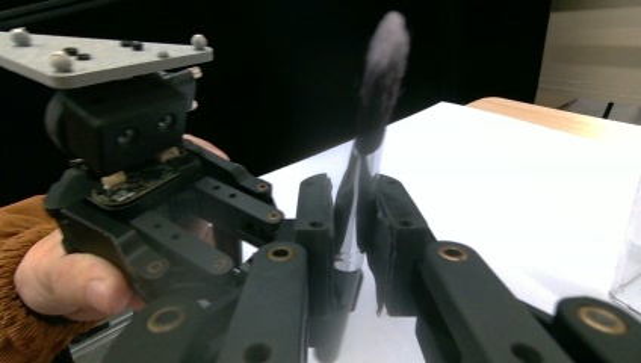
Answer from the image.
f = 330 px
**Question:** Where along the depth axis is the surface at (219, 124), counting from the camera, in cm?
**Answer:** 77.4 centimeters

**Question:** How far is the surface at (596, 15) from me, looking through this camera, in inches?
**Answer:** 46.2 inches

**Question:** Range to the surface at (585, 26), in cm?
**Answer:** 121.5 centimeters

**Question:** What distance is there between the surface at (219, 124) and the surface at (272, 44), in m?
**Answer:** 0.225 meters

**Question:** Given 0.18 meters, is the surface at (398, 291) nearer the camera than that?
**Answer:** Yep

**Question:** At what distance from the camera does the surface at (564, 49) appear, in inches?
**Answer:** 51.5 inches

